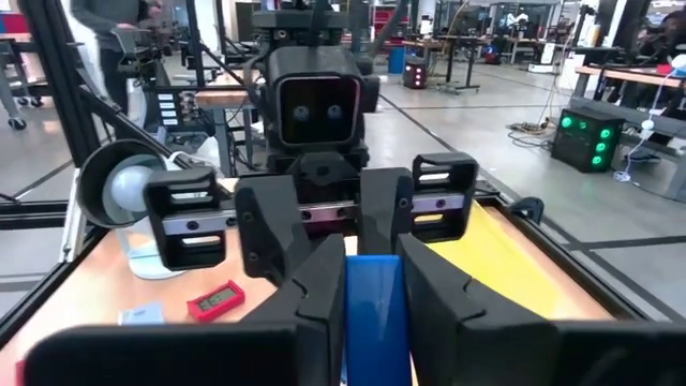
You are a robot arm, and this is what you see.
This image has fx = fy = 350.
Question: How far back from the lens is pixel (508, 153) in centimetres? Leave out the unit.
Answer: 341.5

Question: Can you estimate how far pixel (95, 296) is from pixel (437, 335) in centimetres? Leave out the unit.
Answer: 52.5

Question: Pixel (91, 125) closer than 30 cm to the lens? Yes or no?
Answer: No

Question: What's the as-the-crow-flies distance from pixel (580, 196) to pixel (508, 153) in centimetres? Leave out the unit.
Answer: 92.2

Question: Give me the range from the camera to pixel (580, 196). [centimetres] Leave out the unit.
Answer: 260.3

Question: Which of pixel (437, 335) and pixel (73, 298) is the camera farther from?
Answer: pixel (73, 298)

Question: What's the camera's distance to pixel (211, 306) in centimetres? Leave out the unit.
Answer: 43.0

